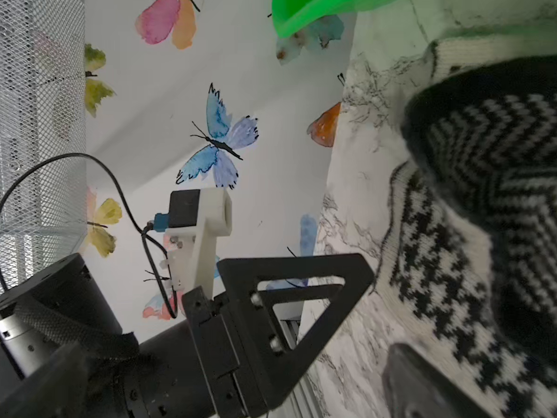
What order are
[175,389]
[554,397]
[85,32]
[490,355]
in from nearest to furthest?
[175,389] → [554,397] → [490,355] → [85,32]

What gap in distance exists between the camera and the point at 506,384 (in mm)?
206

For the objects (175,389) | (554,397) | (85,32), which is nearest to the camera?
(175,389)

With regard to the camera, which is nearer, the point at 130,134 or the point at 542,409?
the point at 542,409

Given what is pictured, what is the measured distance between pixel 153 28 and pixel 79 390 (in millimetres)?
394

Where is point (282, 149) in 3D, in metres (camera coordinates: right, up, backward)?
(0.003, 0.082, -0.462)

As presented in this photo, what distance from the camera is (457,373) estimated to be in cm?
23.6

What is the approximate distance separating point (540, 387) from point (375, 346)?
0.454 ft

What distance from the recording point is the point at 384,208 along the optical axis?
311 mm

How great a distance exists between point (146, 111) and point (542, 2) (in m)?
0.38

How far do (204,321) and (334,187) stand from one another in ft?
0.90

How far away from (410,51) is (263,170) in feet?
0.78

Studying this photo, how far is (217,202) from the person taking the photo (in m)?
0.20

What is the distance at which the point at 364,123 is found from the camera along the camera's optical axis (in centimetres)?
34.4

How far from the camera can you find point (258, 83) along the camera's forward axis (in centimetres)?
42.3

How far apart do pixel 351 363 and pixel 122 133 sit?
1.243ft

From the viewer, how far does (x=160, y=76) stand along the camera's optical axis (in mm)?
387

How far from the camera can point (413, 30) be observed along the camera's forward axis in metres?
0.28

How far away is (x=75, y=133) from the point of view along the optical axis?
0.37 m

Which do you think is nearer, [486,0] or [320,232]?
[486,0]

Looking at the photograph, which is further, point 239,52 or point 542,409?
point 239,52

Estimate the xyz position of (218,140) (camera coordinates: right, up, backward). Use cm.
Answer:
(-8.7, 9.1, -43.5)

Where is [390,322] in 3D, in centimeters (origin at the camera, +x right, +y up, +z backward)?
(9.2, -8.9, -29.9)
